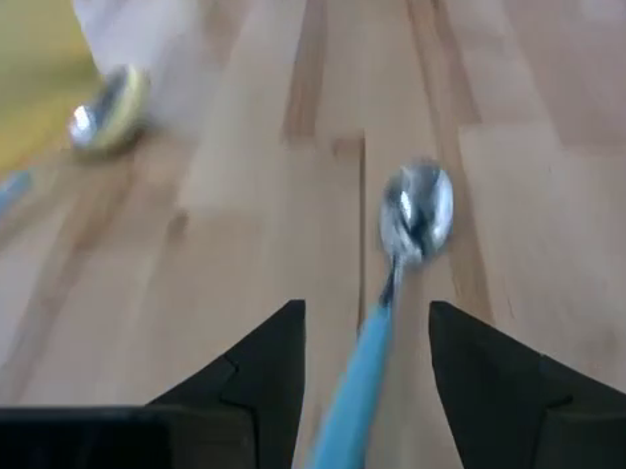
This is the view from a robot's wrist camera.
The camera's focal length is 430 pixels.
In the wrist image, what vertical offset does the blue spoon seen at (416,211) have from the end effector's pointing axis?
10 millimetres up

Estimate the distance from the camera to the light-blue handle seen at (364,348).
142 millimetres

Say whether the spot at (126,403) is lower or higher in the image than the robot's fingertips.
lower

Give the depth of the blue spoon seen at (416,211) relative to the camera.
166 millimetres

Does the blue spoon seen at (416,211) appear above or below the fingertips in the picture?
above

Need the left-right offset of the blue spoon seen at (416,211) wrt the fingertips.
23 millimetres to the right

